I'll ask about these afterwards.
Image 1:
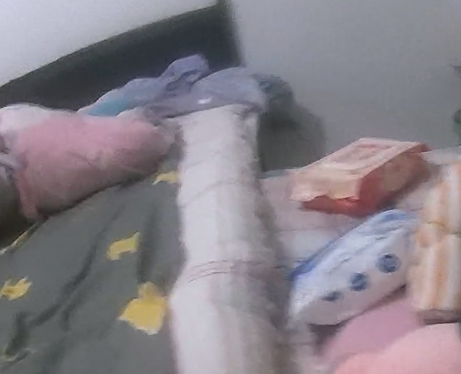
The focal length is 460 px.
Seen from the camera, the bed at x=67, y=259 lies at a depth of 623 millimetres.
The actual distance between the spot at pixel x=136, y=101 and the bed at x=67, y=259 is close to 850 millimetres.
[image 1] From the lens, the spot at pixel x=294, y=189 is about 620 millimetres away.
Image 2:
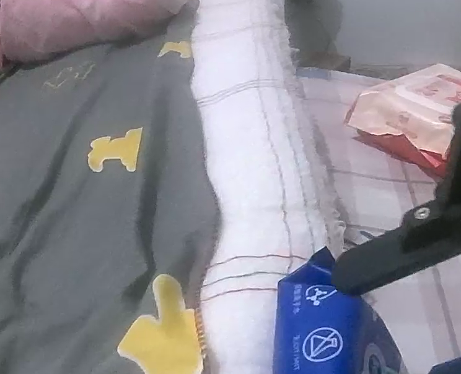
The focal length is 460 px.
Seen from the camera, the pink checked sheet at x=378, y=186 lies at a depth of 398 millimetres.
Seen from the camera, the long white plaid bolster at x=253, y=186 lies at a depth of 297 millimetres.
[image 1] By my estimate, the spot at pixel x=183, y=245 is 471 millimetres from the camera.
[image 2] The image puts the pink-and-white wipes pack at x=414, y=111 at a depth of 415 millimetres.
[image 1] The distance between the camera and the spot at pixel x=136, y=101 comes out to 1390 millimetres.
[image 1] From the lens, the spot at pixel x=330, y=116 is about 2084 millimetres away.
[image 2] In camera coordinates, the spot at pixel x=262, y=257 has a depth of 243 millimetres.
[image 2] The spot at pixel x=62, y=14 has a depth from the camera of 667 millimetres.
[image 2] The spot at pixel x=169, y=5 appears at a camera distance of 723 millimetres.
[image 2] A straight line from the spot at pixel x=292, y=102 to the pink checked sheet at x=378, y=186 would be 107 millimetres long.
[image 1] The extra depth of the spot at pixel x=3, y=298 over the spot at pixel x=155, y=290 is 215 millimetres.
